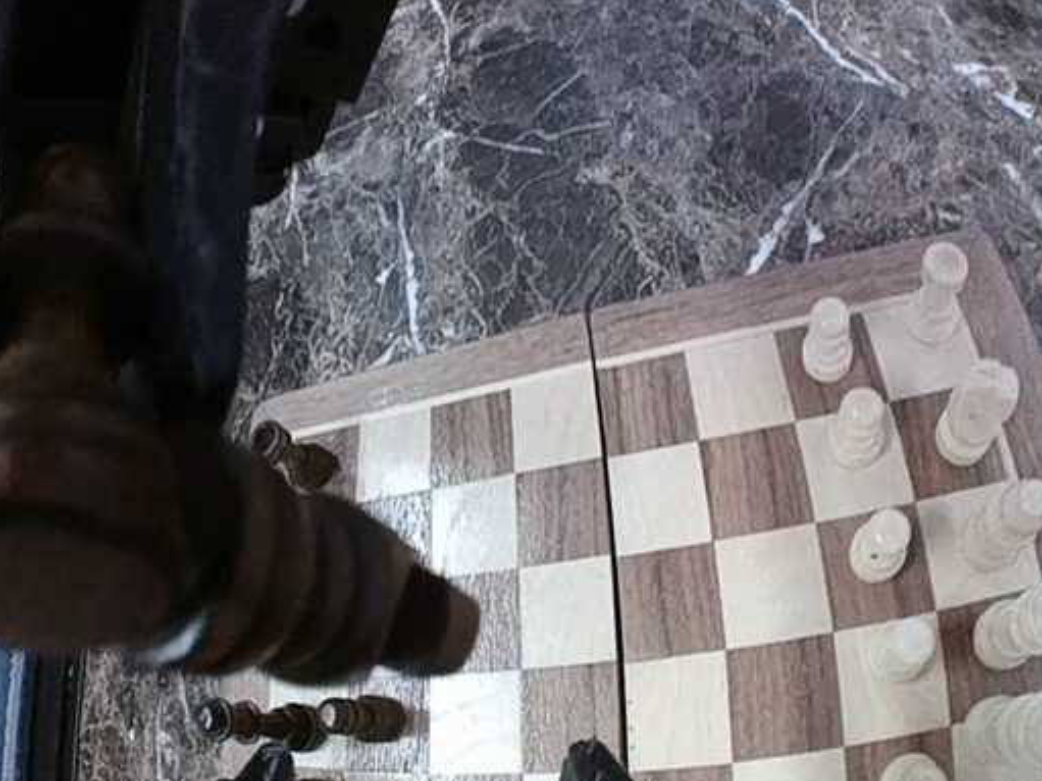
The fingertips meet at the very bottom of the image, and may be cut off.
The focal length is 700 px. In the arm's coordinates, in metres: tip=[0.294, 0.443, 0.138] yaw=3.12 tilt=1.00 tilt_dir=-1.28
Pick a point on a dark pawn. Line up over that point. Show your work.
Dark pawn: at (372, 716)
Where the gripper would land: (584, 763)
Error right in the image ≈ -0.061 m
Error up in the image ≈ 0.015 m
Image right, in the arm's axes = (cos(yaw), sin(yaw)) = (cos(3.12), sin(3.12)) = (-1.000, 0.022)
Image up, in the arm's axes = (-sin(yaw), cos(yaw)) = (-0.022, -1.000)
Move = error right × image right + error up × image up = -0.061 × (-1.000, 0.022) + 0.015 × (-0.022, -1.000) = (0.061, -0.016) m
Goal = tip + move = (0.294, 0.443) + (0.061, -0.016) = (0.355, 0.427) m
Length of the move = √(0.061² + (-0.016)²) = 0.063 m
Lined up before the move (within 0.02 m)? 0.063 ≥ 0.02, so no
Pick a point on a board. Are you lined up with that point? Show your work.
Board: at (620, 476)
Where the gripper would land: (584, 763)
Error right in the image ≈ 0.016 m
Error up in the image ≈ 0.081 m
Image right, in the arm's axes = (cos(yaw), sin(yaw)) = (cos(3.12), sin(3.12)) = (-1.000, 0.022)
Image up, in the arm's axes = (-sin(yaw), cos(yaw)) = (-0.022, -1.000)
Move = error right × image right + error up × image up = 0.016 × (-1.000, 0.022) + 0.081 × (-0.022, -1.000) = (-0.018, -0.081) m
Goal = tip + move = (0.294, 0.443) + (-0.018, -0.081) = (0.276, 0.362) m
Length of the move = √((-0.018)² + (-0.081)²) = 0.083 m
Lined up (within 0.02 m)? 0.083 ≥ 0.02, so no
